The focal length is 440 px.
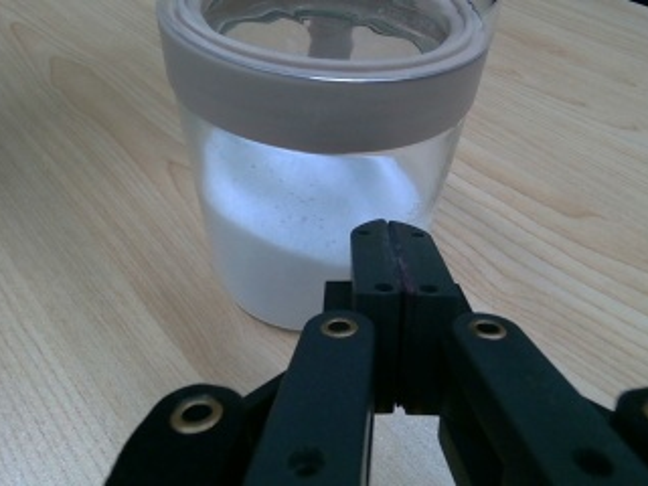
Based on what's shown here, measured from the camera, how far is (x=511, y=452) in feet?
0.169

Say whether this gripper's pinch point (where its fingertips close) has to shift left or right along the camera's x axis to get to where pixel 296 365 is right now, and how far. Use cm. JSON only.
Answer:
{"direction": "left", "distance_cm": 1.9}

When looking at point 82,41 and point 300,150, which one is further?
point 82,41

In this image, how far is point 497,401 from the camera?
0.056 m

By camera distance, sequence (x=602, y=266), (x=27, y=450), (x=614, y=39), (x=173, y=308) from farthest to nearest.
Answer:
1. (x=614, y=39)
2. (x=602, y=266)
3. (x=173, y=308)
4. (x=27, y=450)

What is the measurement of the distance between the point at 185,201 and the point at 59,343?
0.235ft

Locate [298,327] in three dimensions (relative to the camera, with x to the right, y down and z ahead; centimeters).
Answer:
(-0.8, 2.7, 14.5)

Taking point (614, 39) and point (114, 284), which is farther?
point (614, 39)

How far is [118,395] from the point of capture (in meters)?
0.132

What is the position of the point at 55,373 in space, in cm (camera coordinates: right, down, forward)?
(-8.0, 3.9, 13.7)

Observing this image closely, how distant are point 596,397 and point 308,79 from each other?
133 mm

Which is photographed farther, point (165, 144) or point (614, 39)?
point (614, 39)

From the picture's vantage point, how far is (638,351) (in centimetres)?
14.8

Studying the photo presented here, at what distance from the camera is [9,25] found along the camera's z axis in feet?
0.953

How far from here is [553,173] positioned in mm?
215

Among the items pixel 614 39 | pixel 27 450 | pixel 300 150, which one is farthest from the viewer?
pixel 614 39

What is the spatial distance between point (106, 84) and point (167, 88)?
3.3 centimetres

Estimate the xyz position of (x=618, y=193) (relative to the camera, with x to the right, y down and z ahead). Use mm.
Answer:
(145, -24, 207)

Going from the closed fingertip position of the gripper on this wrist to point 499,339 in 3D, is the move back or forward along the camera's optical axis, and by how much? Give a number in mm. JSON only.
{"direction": "back", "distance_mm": 43}

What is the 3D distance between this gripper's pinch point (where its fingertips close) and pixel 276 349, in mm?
53

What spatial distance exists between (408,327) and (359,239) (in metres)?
0.026

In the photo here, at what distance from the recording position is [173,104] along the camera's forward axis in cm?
23.9

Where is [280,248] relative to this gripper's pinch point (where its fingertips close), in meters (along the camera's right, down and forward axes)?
(-0.027, -0.005, 0.011)

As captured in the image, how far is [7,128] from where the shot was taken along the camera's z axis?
8.55 inches

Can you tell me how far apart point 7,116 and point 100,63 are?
0.210ft

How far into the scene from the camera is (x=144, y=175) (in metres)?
0.200

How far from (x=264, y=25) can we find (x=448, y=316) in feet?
0.342
